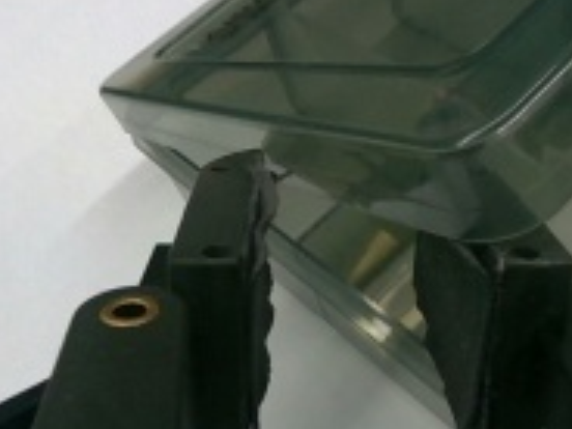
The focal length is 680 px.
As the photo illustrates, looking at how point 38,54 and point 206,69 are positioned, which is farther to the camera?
point 38,54

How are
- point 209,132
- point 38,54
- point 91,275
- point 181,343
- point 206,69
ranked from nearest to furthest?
point 181,343
point 209,132
point 206,69
point 91,275
point 38,54

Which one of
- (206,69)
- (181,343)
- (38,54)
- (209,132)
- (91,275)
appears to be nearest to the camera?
(181,343)

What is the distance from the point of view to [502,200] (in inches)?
3.38

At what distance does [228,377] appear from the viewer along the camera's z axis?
0.084 meters

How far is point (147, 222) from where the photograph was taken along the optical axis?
0.208m

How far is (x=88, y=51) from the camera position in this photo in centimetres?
26.7

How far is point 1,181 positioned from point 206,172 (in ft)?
0.509

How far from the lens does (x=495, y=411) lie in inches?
3.39

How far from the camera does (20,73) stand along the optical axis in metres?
0.269

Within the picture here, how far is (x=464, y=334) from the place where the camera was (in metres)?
0.090

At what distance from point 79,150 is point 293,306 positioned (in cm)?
10.3

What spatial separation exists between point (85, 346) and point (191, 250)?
0.061 feet

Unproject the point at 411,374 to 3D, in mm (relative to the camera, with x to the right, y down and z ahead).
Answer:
(28, 36, 148)

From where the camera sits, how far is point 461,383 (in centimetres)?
9.1

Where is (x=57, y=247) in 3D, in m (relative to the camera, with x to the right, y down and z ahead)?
(-0.071, 0.010, 0.211)

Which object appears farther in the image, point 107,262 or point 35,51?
point 35,51

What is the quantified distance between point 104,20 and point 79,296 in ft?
0.427

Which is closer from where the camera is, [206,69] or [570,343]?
[570,343]

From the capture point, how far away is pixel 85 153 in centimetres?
23.3

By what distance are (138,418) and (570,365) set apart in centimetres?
4.8

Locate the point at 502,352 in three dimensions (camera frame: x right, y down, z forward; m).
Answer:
(0.027, 0.017, 0.083)
